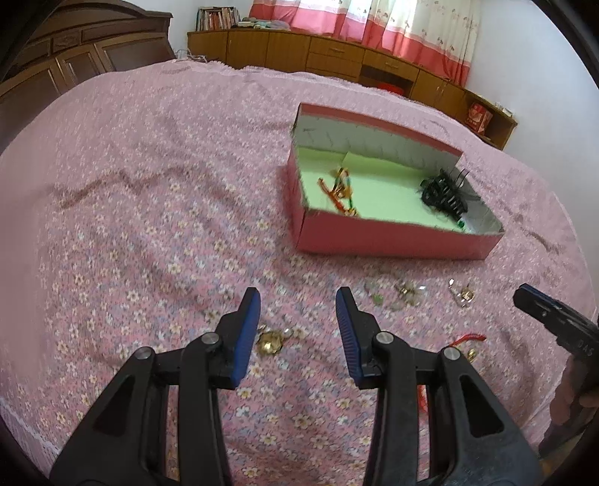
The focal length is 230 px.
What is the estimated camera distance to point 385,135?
0.882ft

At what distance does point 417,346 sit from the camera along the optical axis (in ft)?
0.501

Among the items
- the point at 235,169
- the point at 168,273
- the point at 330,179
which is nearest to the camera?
the point at 168,273

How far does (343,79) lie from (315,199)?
2058mm

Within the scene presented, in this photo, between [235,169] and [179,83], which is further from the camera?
[179,83]

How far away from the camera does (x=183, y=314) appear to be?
5.70 inches

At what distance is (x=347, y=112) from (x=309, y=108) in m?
0.048

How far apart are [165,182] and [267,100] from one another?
0.305 meters

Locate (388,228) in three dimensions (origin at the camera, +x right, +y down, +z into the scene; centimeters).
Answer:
(7.4, -0.8, 17.2)

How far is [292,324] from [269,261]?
0.056 meters

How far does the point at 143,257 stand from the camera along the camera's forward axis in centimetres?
16.0

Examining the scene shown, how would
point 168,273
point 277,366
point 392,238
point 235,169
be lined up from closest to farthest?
point 277,366
point 168,273
point 392,238
point 235,169

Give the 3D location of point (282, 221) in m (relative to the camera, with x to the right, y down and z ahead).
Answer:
(-0.011, -0.016, 0.211)

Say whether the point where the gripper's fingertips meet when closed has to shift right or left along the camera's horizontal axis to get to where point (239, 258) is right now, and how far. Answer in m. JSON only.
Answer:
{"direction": "left", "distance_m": 0.044}

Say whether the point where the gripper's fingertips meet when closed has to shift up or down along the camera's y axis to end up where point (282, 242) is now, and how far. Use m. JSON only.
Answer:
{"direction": "up", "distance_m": 0.032}

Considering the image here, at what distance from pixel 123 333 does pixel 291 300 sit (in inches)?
5.20

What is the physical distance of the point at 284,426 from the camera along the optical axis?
0.107 meters

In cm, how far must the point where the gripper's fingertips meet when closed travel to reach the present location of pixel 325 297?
5.3

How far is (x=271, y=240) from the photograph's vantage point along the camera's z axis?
0.660 feet

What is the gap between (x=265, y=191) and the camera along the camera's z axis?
0.758ft

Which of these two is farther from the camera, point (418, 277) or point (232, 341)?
point (418, 277)

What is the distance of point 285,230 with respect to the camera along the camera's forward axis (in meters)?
0.207

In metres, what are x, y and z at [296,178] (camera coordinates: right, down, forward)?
(0.001, -0.053, 0.197)

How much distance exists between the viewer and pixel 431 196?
277 mm

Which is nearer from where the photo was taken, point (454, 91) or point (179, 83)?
point (179, 83)

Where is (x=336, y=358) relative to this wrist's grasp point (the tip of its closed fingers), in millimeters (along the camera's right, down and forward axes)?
(29, 48, 13)

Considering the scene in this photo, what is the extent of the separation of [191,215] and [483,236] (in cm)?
30.4
